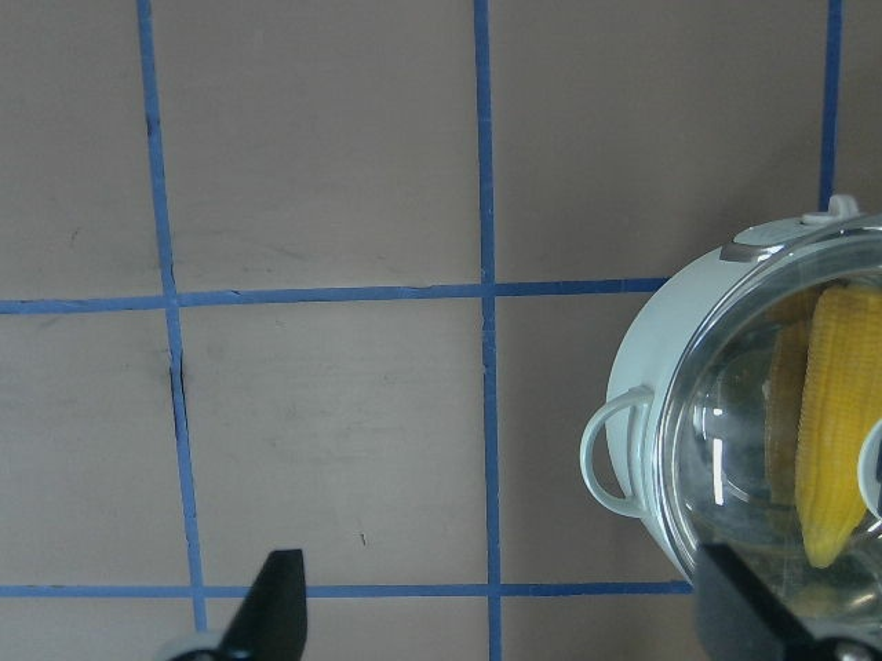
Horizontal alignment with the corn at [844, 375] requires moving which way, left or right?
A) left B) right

B

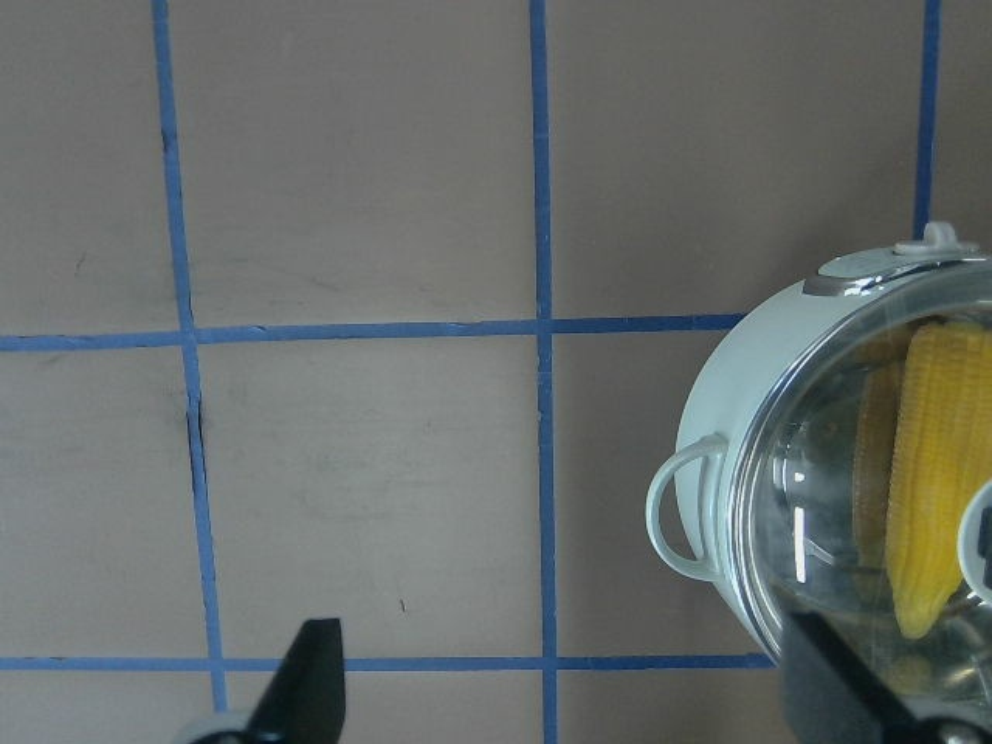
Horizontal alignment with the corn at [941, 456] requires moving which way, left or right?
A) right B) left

A

